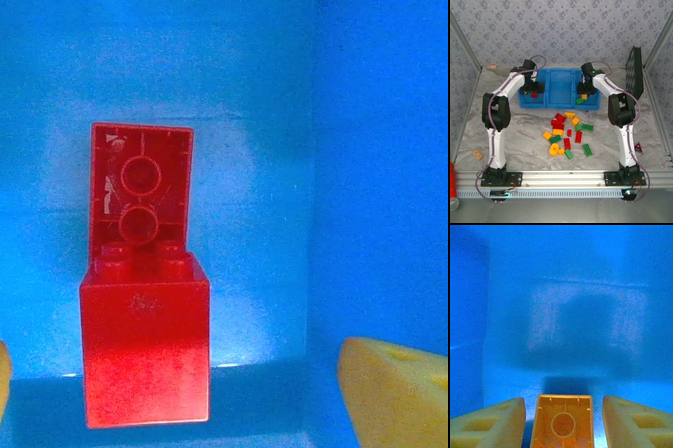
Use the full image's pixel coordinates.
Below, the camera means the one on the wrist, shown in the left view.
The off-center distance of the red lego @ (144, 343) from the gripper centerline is 8 mm to the left.
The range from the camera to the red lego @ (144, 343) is 97 mm.
